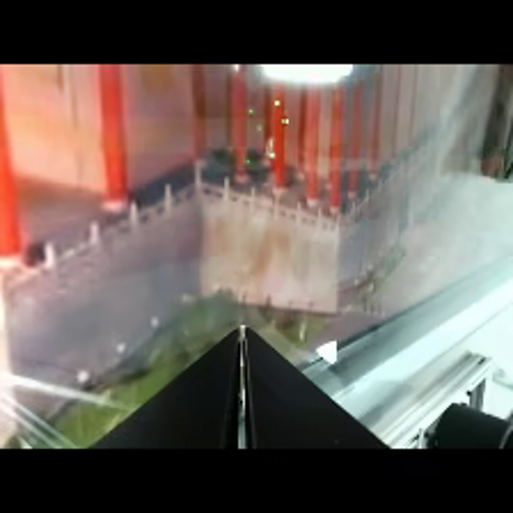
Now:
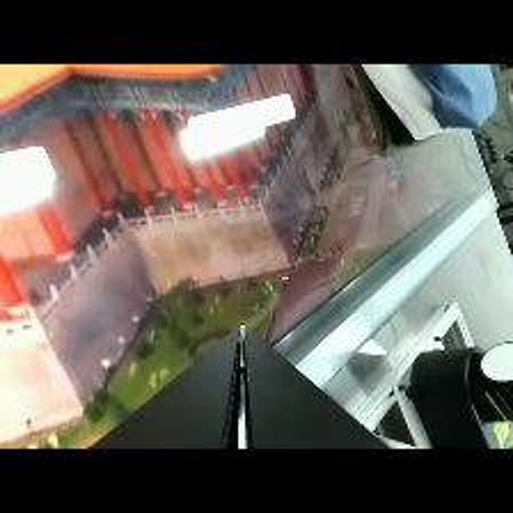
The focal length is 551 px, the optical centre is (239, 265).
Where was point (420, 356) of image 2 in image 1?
[450, 406]
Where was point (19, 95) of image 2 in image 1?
out of view
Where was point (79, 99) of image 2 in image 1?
out of view
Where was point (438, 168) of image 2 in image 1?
out of view
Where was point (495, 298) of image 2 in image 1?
out of view
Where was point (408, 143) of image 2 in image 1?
out of view
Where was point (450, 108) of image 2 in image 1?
out of view
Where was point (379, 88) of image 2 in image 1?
out of view
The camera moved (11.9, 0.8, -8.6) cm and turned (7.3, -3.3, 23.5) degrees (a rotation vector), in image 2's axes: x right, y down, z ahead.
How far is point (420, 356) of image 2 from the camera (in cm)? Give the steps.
Match in image 1: (450, 406)
Lens distortion: small
Corrected for the turn = (450, 406) rotated by (-7.3, 3.3, -23.5) degrees = (550, 376)
Shift in x = 550 - 420 = 130 px
Pixels from centre = 550 - 239 = 311 px
Depth = (focal length · move right - pixels from centre · move ahead) / shift = (551 · 11.9 - 311 · (-8.6)) / 130 = (6556.9 - (-2674.6)) / 130 = 9231.5 / 130 = 71.0 cm
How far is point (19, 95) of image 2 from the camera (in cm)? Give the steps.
Match in image 1: out of view, so can't triangulate
Depth by eye ≈ 42.3 cm
